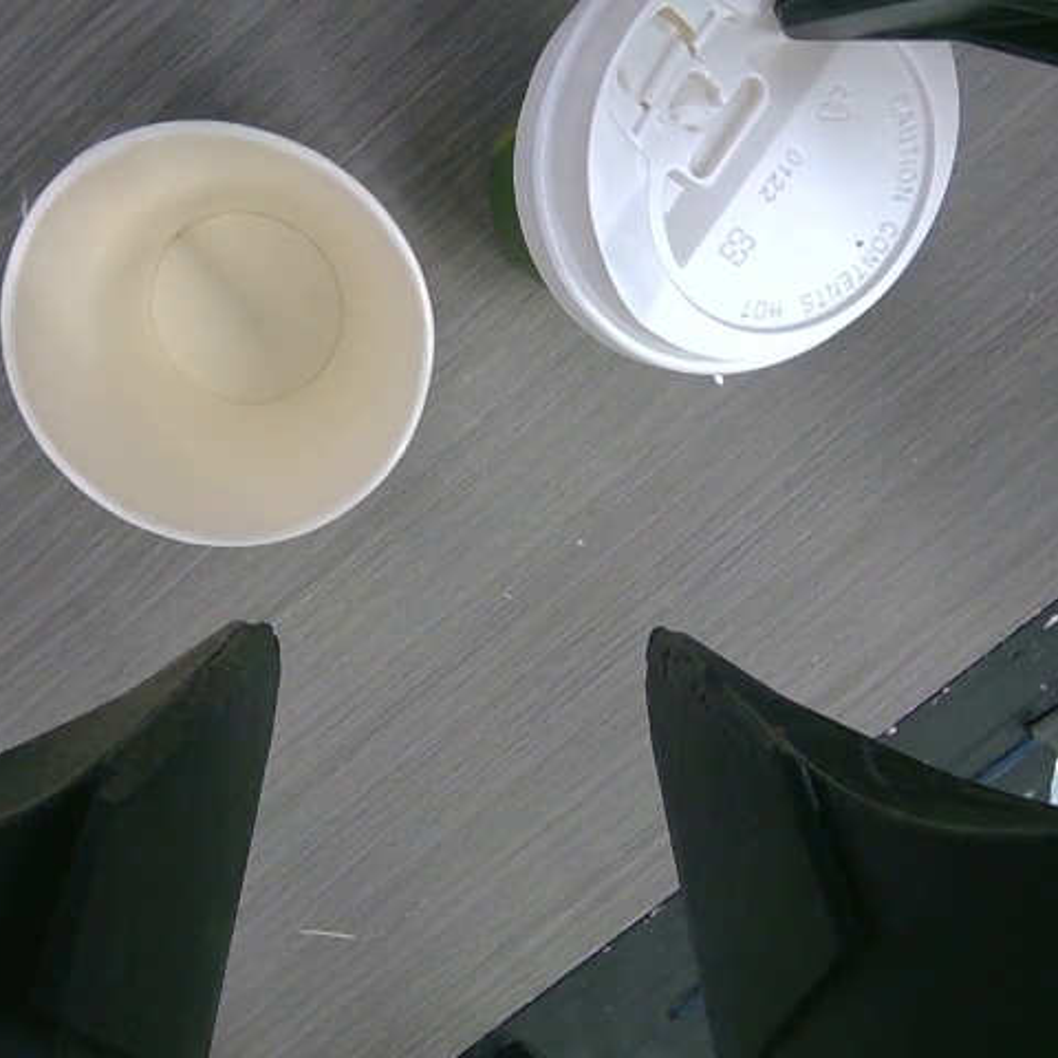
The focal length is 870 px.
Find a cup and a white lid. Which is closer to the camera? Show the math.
Cup: pixel (219, 307), depth ≈ 27.6 cm
White lid: pixel (732, 181), depth ≈ 17.0 cm
Depths: 17.0 < 27.6
Closer to the camera: white lid
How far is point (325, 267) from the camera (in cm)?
27.8
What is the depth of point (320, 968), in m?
0.375
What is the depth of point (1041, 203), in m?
0.329
